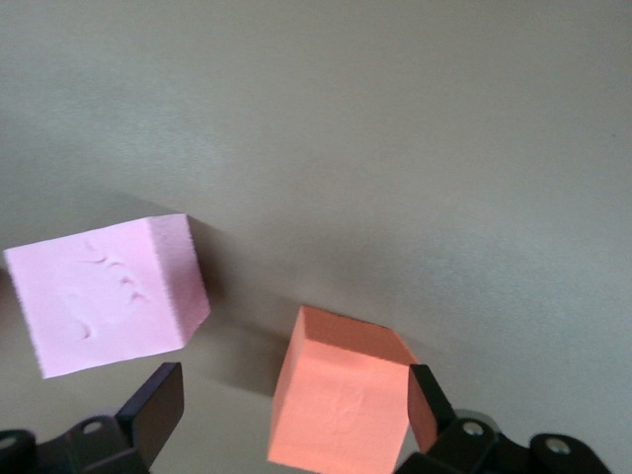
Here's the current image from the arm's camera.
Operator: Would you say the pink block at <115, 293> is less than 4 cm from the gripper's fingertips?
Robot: no
